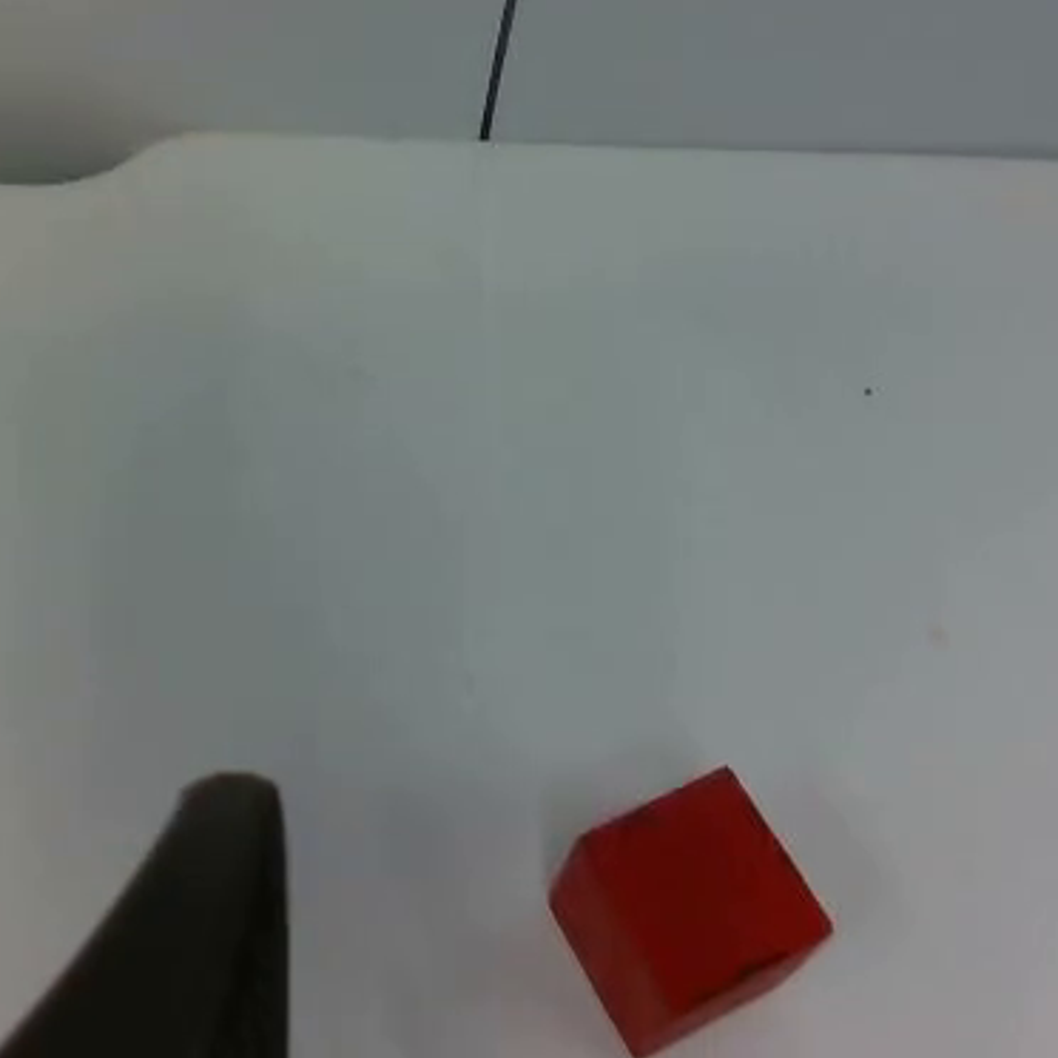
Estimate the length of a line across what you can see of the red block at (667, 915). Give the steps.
True span ≈ 6.5 cm
Endpoints: (582, 964), (782, 851)
Span in pixels = sqrt((782 - 582)^2 + (964 - 851)^2) = 230 px
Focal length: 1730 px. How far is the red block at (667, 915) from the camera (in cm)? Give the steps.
Depth = focal length * true span / span in pixels = 1730 * 6.5 / 230 = 48.9 cm
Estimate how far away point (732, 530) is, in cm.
57.9
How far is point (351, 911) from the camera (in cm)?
49.4
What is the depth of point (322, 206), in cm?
64.8
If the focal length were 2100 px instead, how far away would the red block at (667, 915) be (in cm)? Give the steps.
Depth = focal length * true span / span in pixels = 2100 * 6.5 / 230 = 59.3 cm
